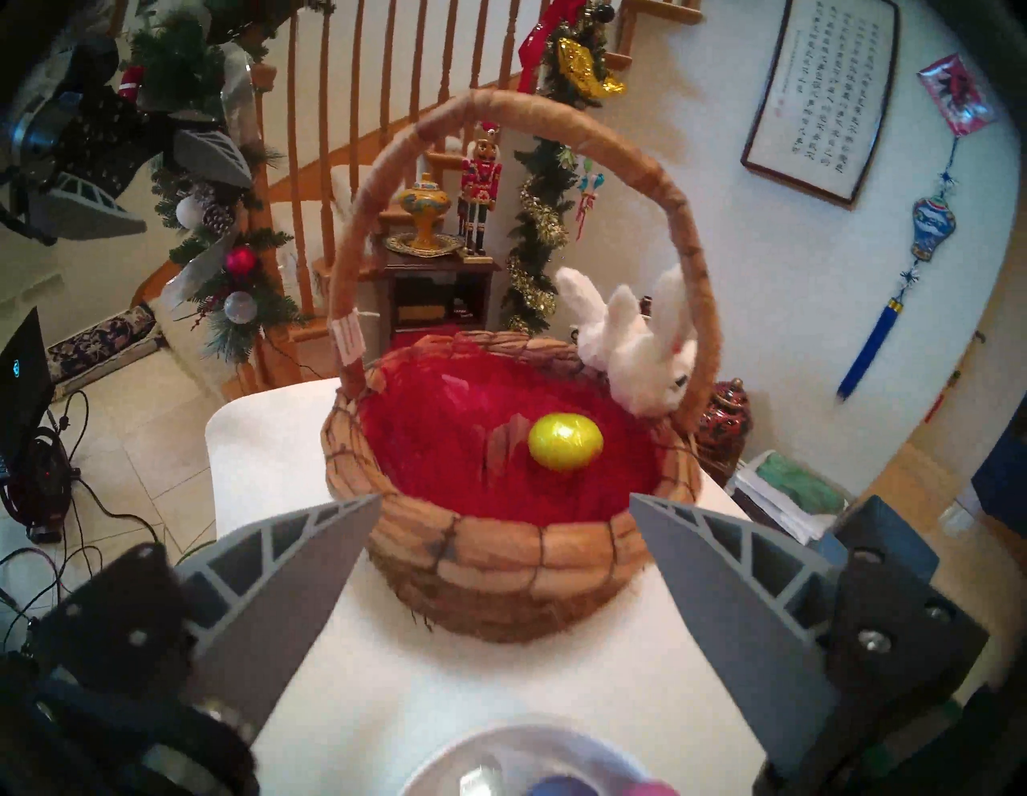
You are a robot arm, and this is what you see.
How wide does the hand have to open to take the yellow egg (centimeters)?
Answer:
4.4 centimetres
The basket or the yellow egg: which one is nearer the camera?
Answer:
the basket
If you measured straight from the yellow egg at <565, 440> to the basket at <486, 579> with a ruler, what would you get (centimeters)?
Answer:
9.0 centimetres
